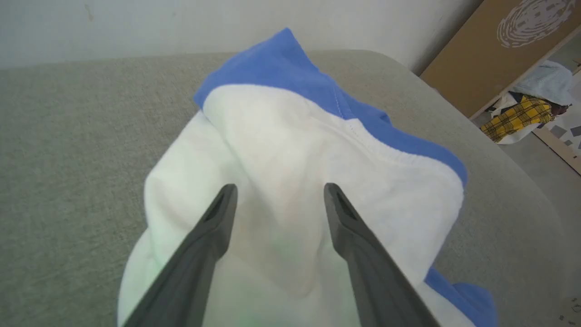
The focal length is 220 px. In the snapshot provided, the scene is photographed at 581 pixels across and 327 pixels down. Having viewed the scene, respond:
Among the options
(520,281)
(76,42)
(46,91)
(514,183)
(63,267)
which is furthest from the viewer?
(514,183)

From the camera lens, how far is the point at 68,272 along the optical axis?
117 millimetres

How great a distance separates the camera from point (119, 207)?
0.15 metres

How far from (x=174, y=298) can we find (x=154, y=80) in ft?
0.87

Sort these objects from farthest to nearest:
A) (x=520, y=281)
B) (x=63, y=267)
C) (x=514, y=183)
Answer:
(x=514, y=183) → (x=520, y=281) → (x=63, y=267)

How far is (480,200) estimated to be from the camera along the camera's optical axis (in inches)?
11.01

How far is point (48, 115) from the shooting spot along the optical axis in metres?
0.18

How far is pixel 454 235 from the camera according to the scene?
23.2 centimetres

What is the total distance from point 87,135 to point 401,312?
23.8 cm

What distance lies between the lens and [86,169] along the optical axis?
0.526 feet

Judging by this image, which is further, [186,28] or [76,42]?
[186,28]

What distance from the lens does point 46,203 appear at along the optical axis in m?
0.14

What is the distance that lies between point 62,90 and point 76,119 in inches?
1.98

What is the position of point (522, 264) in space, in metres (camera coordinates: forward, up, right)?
(0.243, -0.122, 0.267)

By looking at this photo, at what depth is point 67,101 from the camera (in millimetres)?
200

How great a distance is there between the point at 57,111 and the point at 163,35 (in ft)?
0.63

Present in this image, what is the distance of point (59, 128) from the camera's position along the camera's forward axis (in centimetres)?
17.8

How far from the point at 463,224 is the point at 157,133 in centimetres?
33.1

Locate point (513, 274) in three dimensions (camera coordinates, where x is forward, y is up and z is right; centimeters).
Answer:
(23.1, -12.7, 24.4)

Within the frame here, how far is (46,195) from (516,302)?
41.3cm

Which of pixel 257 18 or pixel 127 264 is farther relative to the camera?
pixel 257 18

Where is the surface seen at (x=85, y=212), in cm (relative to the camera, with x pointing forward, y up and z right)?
(14.0, -3.5, -13.2)
